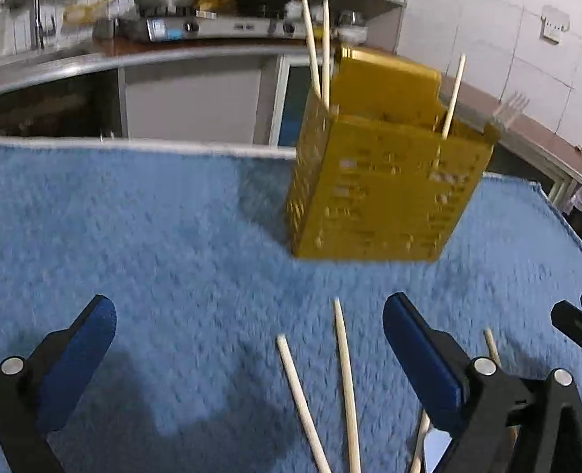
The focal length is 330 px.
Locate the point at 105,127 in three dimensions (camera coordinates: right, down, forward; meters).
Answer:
(-0.604, -0.352, 0.909)

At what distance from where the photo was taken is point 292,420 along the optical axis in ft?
0.579

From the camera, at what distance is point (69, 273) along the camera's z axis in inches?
8.37

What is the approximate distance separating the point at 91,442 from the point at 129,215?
0.667 ft

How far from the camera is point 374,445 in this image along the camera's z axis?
0.171 m

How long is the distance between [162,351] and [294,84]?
1.228 m

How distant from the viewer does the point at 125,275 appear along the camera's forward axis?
227mm

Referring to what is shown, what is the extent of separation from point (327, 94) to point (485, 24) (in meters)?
1.572

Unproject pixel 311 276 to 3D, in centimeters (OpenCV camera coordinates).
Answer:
(1.7, 3.3, 26.8)

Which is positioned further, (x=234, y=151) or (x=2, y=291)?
(x=234, y=151)

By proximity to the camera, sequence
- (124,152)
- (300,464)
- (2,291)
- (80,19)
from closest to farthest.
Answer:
(300,464) < (2,291) < (124,152) < (80,19)

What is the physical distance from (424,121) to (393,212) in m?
0.106

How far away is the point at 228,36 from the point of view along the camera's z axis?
0.963 m

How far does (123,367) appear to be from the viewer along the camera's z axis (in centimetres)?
17.5

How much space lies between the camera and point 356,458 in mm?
158

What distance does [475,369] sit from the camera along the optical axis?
0.068 metres

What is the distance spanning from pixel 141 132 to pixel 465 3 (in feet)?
5.320

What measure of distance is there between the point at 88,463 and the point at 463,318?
0.988ft

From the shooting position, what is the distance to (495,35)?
3.692ft

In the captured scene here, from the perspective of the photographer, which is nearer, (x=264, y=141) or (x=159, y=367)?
(x=159, y=367)

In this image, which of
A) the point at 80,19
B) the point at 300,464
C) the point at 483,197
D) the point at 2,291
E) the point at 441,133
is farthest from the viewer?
the point at 80,19

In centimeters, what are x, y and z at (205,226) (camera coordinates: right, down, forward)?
(-7.6, -0.9, 28.6)

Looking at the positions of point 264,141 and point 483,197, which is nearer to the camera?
point 483,197
